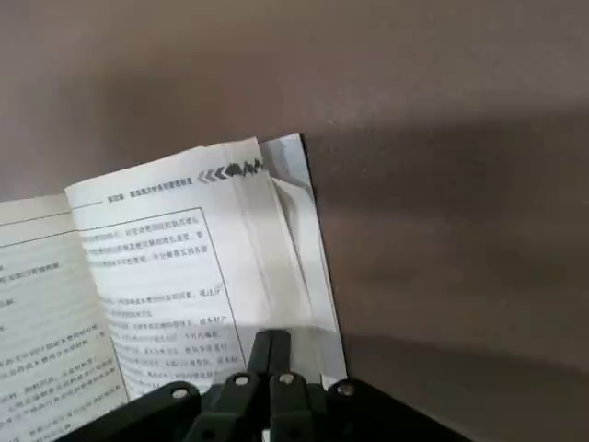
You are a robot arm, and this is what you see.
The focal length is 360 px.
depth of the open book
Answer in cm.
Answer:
17.8
